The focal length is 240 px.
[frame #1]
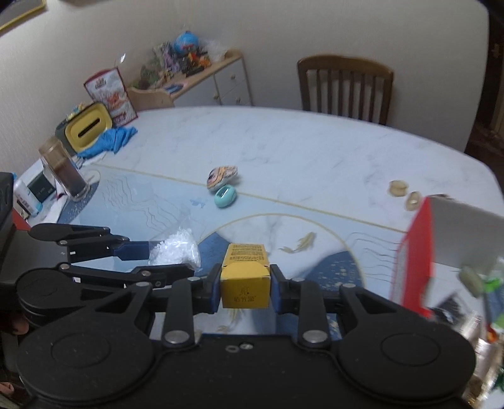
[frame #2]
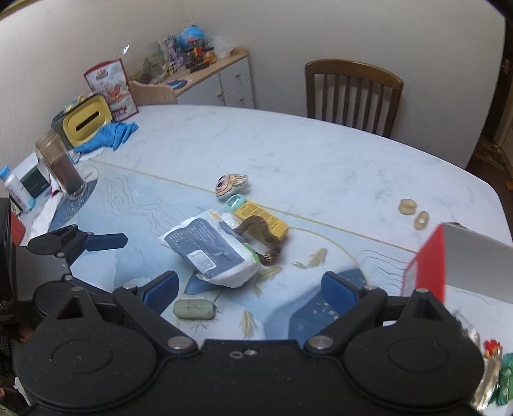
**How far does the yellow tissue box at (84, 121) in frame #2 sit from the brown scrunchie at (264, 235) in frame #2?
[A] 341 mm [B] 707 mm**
B

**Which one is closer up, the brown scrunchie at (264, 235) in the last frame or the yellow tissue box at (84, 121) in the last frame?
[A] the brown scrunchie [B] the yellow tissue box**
A

